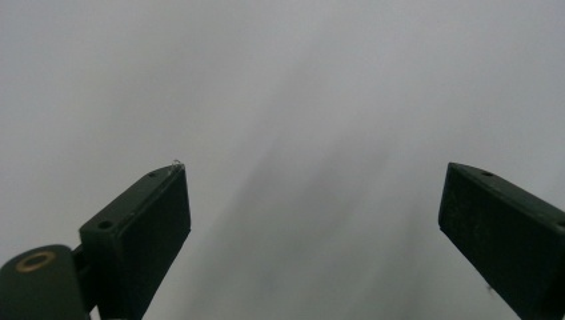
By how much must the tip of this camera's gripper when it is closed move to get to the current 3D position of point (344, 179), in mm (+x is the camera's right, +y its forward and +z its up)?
(19, 23, -2)

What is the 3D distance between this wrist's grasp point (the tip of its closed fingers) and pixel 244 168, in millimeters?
40

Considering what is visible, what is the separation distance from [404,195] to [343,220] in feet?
0.10

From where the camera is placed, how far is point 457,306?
12.7 centimetres

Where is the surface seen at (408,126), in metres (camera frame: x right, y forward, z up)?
(0.059, 0.136, 0.016)

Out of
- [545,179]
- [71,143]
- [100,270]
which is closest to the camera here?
[100,270]

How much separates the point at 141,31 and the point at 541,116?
0.20m

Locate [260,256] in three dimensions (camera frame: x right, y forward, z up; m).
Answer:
(-0.011, 0.138, -0.046)

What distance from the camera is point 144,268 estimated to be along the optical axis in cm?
7.0

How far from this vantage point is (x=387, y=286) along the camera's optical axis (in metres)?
0.13

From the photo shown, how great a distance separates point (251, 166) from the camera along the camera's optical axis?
14.1 cm

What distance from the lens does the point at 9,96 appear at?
6.33 inches

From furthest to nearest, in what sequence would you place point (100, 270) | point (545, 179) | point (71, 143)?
point (71, 143) > point (545, 179) > point (100, 270)

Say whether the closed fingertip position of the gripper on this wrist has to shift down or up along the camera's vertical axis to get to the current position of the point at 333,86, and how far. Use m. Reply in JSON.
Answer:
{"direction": "up", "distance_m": 0.044}

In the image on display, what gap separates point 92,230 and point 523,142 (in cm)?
16.7

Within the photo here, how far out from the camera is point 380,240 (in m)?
0.13

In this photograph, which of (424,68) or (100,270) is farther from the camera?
(424,68)

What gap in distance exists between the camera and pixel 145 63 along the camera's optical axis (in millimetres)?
154

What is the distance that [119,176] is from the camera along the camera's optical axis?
0.492ft

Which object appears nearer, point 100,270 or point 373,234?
point 100,270

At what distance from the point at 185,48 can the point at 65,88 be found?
0.07 metres

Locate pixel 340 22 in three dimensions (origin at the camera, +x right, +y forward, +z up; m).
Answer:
(0.029, 0.143, 0.069)

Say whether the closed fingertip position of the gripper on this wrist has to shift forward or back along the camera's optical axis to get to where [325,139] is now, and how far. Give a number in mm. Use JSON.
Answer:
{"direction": "forward", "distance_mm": 25}

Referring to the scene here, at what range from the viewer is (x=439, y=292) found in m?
0.13

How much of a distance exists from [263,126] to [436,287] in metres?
0.11

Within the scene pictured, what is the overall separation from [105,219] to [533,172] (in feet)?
0.54

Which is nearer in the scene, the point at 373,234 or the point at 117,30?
the point at 373,234
